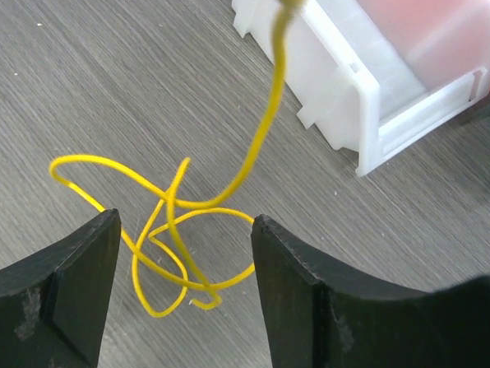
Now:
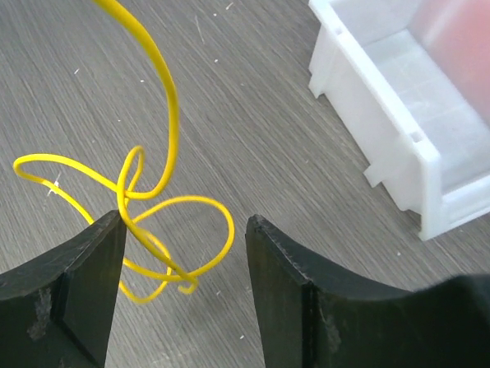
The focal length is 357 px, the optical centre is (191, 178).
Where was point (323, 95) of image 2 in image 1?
[249, 34]
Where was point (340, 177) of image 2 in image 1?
[274, 121]
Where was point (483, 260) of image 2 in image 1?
[407, 189]
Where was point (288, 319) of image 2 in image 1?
on the gripper
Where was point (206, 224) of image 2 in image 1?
[137, 186]
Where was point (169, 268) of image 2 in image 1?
moved
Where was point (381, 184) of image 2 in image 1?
[314, 124]
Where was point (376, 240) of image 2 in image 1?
[313, 182]
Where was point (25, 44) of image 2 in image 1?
out of view
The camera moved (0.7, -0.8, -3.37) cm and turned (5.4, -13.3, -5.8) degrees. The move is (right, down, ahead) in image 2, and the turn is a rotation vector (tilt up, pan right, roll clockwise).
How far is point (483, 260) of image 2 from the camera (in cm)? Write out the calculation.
Match in image 1: (407, 189)
Lens distortion: small
With the camera's turn undone = (407, 189) rotated by (-5.4, 13.3, 5.8) degrees = (540, 260)
Shift in x = 540 - 483 = 57 px
Pixels from centre = 540 - 191 = 349 px
Depth = (focal length * move right - pixels from centre * move ahead) / shift = (357 * 0.7 - 349 * (-3.37)) / 57 = (249.9 - (-1176.13)) / 57 = 1426.03 / 57 = 25.0 cm
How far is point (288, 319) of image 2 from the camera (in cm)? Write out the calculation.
Match in image 1: it moves with the camera, so can't triangulate
Depth: about 8.6 cm
